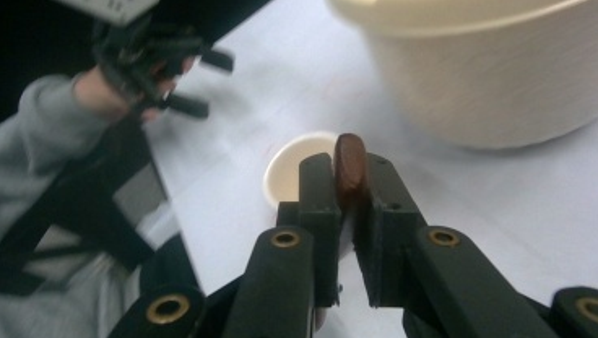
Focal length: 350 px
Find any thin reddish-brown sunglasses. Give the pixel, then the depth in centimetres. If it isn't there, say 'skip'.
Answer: skip
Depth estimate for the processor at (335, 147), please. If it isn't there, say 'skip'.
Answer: skip
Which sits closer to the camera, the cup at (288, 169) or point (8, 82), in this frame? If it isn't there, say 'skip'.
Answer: The cup at (288, 169).
